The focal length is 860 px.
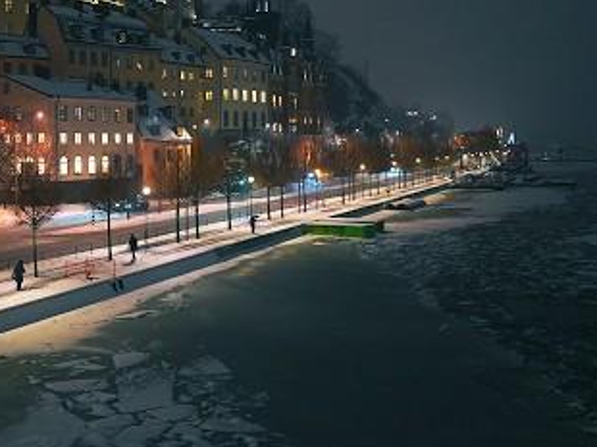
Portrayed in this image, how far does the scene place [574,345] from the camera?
29.2m

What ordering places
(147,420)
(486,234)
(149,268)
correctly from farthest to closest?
1. (486,234)
2. (149,268)
3. (147,420)

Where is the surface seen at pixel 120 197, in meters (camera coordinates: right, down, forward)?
(-14.18, -2.05, 67.87)

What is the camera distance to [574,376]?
25449 millimetres

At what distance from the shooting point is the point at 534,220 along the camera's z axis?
77.0 metres

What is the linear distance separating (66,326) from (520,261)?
94.2ft

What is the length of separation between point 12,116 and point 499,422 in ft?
189

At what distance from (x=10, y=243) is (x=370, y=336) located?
78.9ft

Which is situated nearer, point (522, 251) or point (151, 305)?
point (151, 305)

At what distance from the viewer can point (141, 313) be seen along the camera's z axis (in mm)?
32149

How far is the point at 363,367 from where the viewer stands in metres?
26.0

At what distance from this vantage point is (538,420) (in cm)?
2111

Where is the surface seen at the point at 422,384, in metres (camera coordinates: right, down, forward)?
(3.36, 4.36, 24.30)

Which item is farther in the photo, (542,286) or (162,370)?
(542,286)

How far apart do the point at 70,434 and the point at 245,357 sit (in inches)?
326

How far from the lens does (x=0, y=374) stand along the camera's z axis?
23335 mm

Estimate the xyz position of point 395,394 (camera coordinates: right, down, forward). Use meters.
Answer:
(2.51, 4.42, 23.22)

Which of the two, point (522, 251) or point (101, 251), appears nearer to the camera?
point (101, 251)

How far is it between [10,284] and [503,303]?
65.4ft

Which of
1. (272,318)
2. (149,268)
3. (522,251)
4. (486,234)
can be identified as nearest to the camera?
(272,318)

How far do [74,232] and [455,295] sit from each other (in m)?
25.4

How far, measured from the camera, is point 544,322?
3282 centimetres

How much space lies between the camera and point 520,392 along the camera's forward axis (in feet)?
77.8
